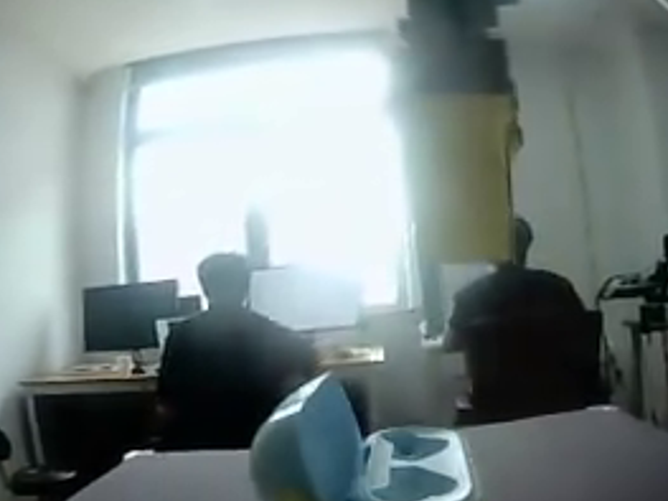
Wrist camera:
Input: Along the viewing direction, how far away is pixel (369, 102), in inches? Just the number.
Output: 110.0
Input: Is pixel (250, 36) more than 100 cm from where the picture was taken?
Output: Yes.
